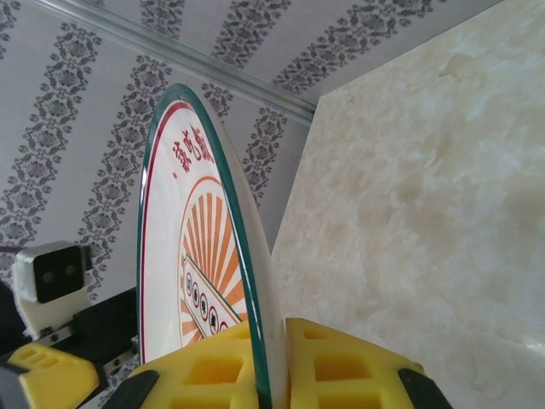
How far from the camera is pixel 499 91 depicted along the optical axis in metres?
0.30

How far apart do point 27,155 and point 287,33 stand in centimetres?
51.1

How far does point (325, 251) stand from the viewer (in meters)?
0.51

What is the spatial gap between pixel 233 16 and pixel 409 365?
56.3 centimetres

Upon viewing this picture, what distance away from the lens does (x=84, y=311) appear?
0.28m

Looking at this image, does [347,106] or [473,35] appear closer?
[473,35]

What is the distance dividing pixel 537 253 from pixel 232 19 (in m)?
0.50

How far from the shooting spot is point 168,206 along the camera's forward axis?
193mm

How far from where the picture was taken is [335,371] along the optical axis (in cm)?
7.1

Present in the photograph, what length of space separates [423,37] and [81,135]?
601 millimetres

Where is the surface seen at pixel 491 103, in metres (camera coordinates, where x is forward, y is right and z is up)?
(0.309, 0.204, 0.097)

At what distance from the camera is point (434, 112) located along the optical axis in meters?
0.38

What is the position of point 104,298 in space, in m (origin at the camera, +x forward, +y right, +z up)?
(0.670, -0.339, -0.182)

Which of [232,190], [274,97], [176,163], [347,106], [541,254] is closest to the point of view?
[232,190]

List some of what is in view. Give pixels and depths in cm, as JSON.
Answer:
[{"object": "plate", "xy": [184, 256], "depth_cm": 18.4}]

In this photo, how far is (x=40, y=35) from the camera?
0.60 metres

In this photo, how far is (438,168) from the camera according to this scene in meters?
0.35

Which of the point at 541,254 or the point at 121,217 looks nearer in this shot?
the point at 541,254
